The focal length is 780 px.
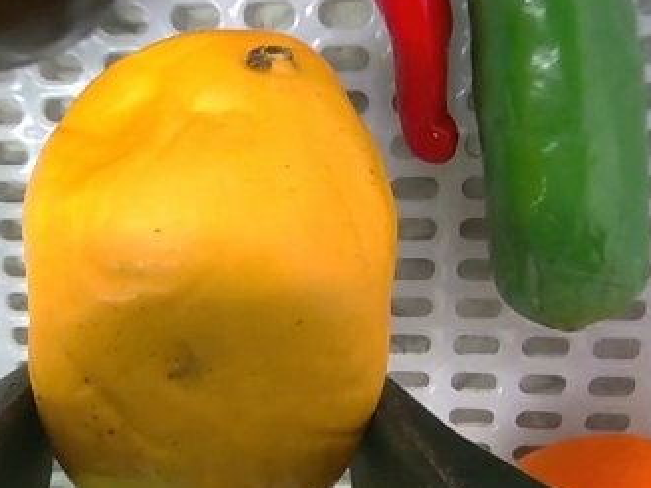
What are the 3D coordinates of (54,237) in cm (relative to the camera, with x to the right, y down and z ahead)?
(-3.7, -0.1, 10.2)

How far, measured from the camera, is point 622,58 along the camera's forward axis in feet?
0.468

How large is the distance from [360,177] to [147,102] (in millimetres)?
30

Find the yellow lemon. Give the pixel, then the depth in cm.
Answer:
(209, 272), 9.8 cm

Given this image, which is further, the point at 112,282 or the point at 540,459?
the point at 540,459

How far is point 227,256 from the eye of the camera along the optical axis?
98 mm

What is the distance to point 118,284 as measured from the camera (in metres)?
0.099

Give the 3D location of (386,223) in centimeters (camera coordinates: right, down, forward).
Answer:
(0.8, -0.3, 11.1)

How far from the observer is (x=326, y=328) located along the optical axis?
0.105 meters

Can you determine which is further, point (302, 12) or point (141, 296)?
point (302, 12)

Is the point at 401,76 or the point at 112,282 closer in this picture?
the point at 112,282

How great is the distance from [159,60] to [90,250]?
28mm

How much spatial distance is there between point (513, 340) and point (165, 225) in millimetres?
113

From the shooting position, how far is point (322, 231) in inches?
3.98

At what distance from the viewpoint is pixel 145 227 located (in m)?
0.098

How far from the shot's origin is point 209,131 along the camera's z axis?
0.329 ft

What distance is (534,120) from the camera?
0.145m

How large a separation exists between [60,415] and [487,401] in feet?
0.373
